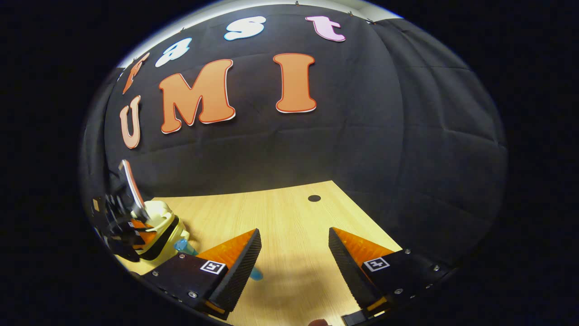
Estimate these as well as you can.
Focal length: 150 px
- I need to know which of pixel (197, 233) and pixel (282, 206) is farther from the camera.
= pixel (282, 206)
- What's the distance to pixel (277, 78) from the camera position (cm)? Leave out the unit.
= 46.7
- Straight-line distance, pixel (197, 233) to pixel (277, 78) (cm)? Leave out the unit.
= 71.9
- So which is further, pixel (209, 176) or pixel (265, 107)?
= pixel (209, 176)
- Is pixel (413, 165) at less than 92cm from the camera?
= yes
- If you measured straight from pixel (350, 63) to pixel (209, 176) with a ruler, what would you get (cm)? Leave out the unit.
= 90.1
